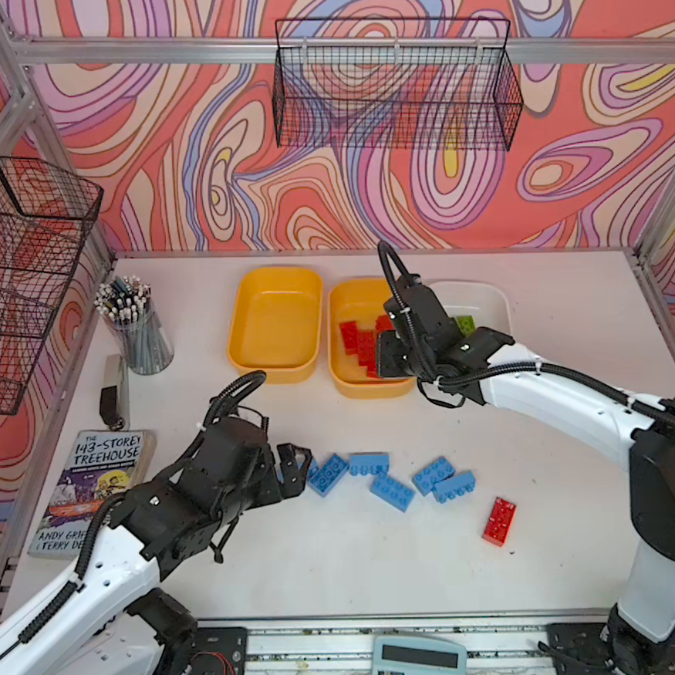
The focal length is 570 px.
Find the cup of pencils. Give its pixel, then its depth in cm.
(125, 305), 91.5 cm
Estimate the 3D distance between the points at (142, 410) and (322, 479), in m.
0.354
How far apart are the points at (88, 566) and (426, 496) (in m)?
0.535
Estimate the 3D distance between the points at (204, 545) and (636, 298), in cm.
100.0
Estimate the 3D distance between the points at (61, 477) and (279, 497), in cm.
41.6
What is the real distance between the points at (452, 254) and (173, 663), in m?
0.929
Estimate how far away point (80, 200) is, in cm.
89.3
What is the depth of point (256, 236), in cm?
125.6
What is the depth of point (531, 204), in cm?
120.3
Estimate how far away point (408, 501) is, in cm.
88.9
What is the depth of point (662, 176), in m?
1.155
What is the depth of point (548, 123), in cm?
105.6
